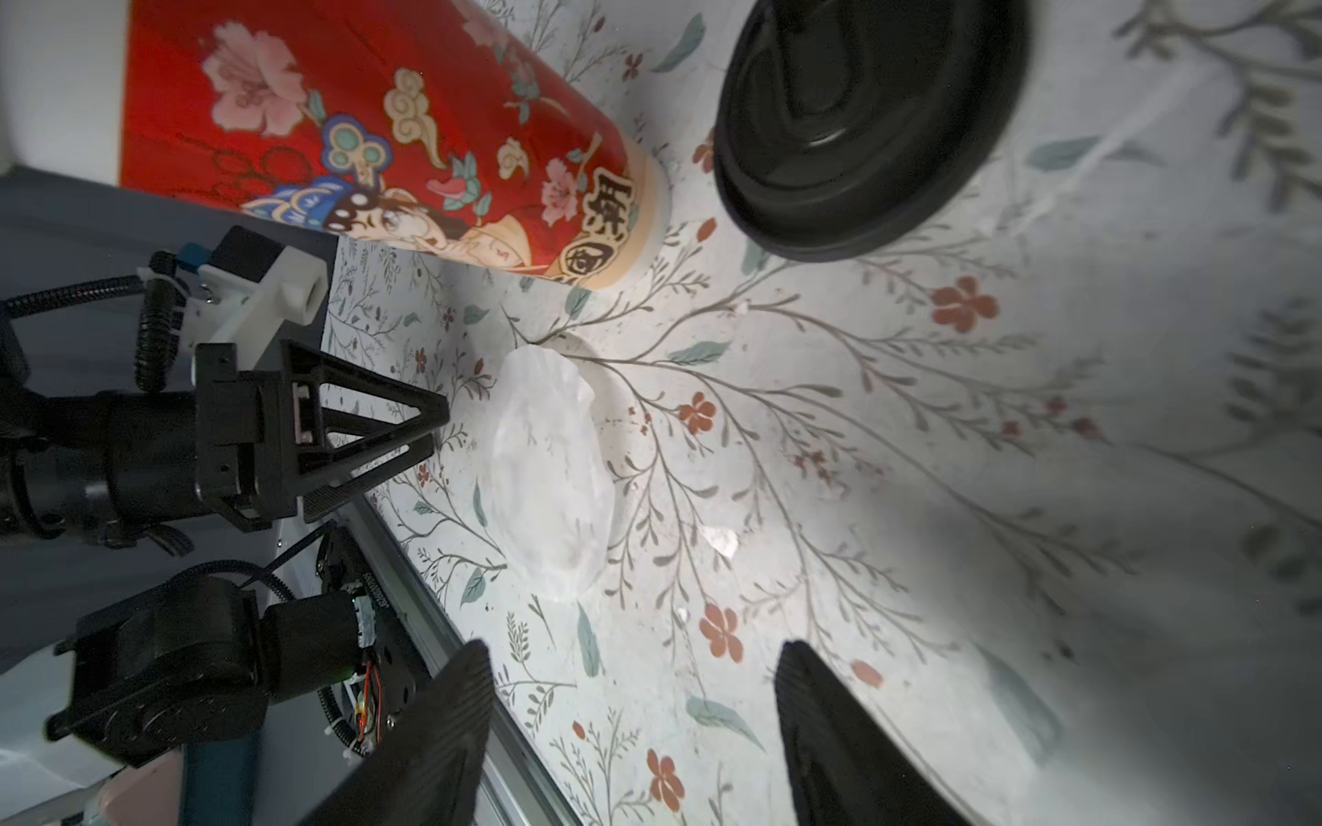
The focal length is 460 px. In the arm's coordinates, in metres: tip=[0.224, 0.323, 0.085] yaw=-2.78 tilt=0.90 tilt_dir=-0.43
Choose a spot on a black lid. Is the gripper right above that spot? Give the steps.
Black lid: at (869, 93)
Spot straight below the gripper: (795, 596)
Gap right in the image ≈ 0.036 m
Gap up in the image ≈ 0.134 m
Image right, in the arm's axes = (cos(yaw), sin(yaw)) = (cos(-2.78), sin(-2.78)) = (-0.935, -0.354)
Image up, in the arm's axes = (-sin(yaw), cos(yaw)) = (0.354, -0.935)
Move = gap right * image right + gap up * image up = 0.036 * (-0.935, -0.354) + 0.134 * (0.354, -0.935) = (0.014, -0.138) m
Target = tip + move = (0.224, 0.323) + (0.014, -0.138) = (0.238, 0.185) m
Distance to move = sqrt(0.014^2 + (-0.138)^2) = 0.139 m
Lined up (within 0.02 m)? 0.139 >= 0.02, so no
